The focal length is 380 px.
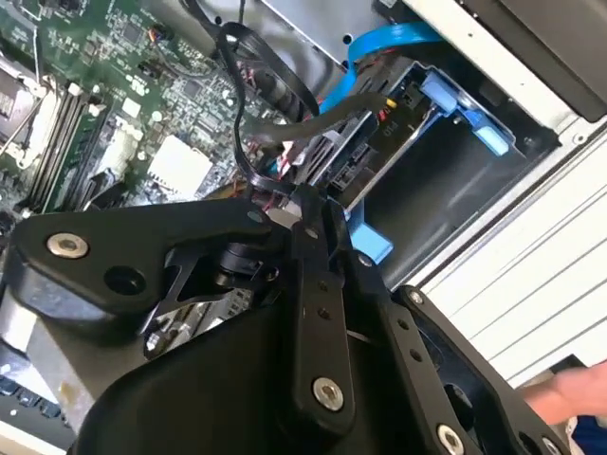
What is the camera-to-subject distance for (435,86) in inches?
6.02

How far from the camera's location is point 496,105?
156 millimetres

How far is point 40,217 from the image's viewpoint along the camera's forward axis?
0.073 m

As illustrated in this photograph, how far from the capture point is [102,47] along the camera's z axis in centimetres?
29.9

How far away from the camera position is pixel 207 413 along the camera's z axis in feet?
0.198

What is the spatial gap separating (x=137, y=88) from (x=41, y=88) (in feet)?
0.282

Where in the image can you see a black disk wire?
(242,105)

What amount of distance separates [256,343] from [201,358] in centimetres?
1.3

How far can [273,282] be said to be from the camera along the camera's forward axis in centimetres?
11.1

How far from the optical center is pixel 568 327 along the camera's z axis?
0.387m

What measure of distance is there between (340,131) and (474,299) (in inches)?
10.50

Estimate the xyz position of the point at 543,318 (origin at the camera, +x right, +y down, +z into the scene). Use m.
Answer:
(0.251, 0.097, 0.385)

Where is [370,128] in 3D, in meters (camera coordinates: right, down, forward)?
(0.031, -0.044, 0.171)

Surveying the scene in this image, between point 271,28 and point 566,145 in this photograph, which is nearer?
point 566,145

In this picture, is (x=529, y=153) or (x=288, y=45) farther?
(x=288, y=45)

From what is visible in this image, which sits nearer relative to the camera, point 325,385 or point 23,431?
point 325,385

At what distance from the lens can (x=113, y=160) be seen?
0.343 metres

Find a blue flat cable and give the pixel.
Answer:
(379,43)

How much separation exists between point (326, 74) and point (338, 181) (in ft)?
0.489
